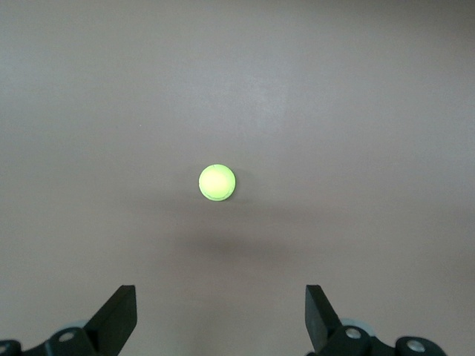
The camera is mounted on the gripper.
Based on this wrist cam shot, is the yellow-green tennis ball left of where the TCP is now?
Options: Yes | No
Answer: Yes
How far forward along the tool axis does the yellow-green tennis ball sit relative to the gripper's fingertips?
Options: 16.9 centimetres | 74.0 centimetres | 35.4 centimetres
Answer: 35.4 centimetres
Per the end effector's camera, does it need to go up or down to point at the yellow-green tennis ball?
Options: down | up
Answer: up
